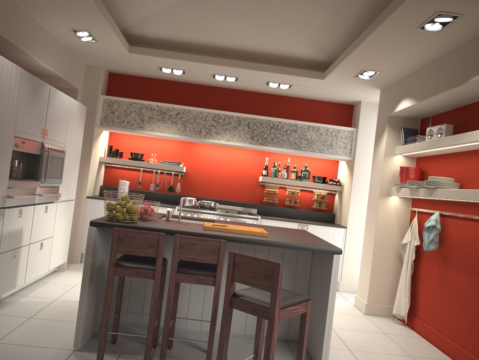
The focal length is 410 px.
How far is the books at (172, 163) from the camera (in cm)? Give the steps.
Edges: (160, 162), (183, 164)
Actual size ≈ 37.9 cm
Apparent size = √((183 - 160)² + (164 - 162)²) = 23 px
Distance = focal length · actual size / apparent size = 410 · 37.9 / 23 = 675.6 cm
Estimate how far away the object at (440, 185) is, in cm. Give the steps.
Edges: (424, 183), (460, 185)
Actual size ≈ 37.7 cm
Apparent size = √((460 - 424)² + (185 - 183)²) = 36 px
Distance = focal length · actual size / apparent size = 410 · 37.7 / 36 = 429.4 cm
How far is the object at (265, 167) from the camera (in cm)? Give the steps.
Edges: (266, 157), (266, 176)
Actual size ≈ 32.9 cm
Apparent size = 176 - 157 = 19 px
Distance = focal length · actual size / apparent size = 410 · 32.9 / 19 = 709.9 cm
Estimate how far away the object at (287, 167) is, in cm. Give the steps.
Edges: (288, 158), (288, 179)
Actual size ≈ 36.2 cm
Apparent size = 179 - 158 = 21 px
Distance = focal length · actual size / apparent size = 410 · 36.2 / 21 = 706.8 cm
